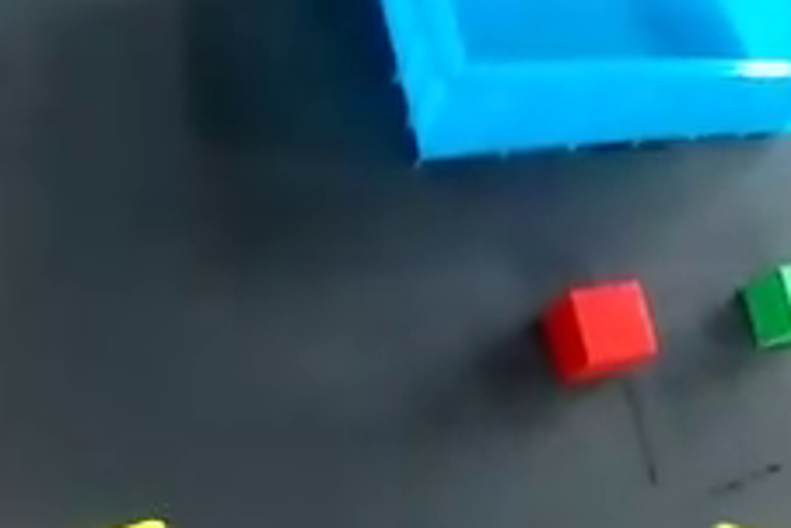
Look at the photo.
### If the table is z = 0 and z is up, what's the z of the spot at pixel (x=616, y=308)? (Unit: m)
Its height is 0.027 m.

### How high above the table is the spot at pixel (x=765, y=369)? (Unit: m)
Its height is 0.000 m.

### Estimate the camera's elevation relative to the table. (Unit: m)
It's 0.265 m up.

